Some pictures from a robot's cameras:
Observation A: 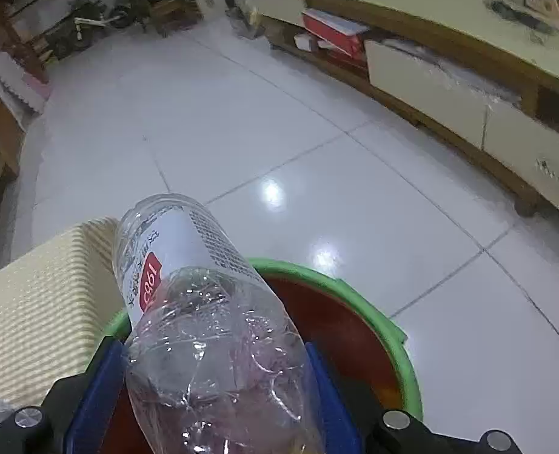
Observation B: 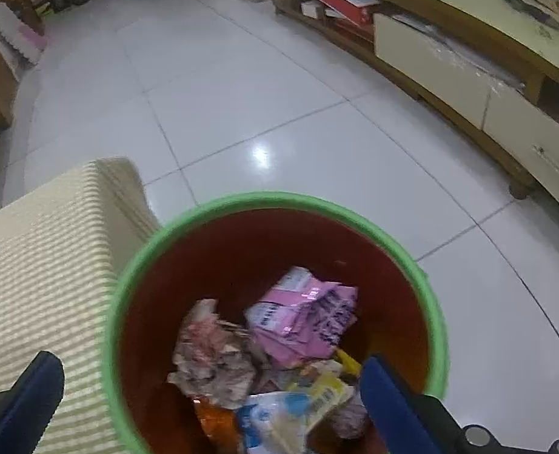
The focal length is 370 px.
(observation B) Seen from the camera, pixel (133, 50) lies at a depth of 179.5 cm.
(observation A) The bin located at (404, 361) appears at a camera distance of 22.4 cm.
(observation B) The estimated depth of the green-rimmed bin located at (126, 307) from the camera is 26.0 cm.
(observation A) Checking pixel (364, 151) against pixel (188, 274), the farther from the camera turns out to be pixel (364, 151).
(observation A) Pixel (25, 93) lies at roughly 223.1 cm from the camera.
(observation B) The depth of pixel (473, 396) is 60.4 cm.
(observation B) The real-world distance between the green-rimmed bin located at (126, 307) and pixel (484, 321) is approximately 72.0 cm.
